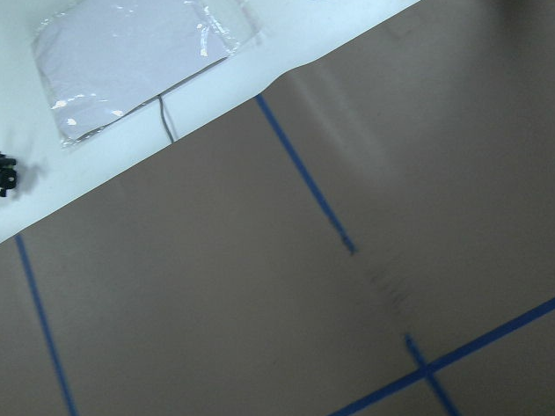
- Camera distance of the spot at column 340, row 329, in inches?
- Somewhere near 18.1 in.
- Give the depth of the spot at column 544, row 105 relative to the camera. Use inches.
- The camera is 18.8 in from the spot at column 544, row 105.
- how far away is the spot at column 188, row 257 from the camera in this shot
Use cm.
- The depth is 52.3 cm.
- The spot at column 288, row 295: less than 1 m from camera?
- Yes
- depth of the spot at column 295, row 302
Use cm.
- Depth: 48.0 cm.
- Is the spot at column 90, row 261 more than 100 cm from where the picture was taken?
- No
